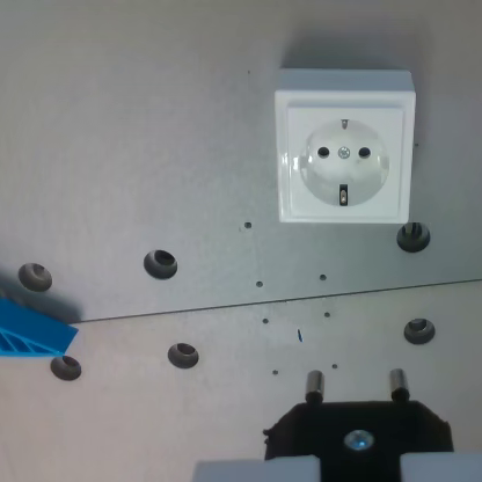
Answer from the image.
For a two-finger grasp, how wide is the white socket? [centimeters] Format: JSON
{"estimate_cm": 5.9}

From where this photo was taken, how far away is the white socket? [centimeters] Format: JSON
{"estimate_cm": 30.0}

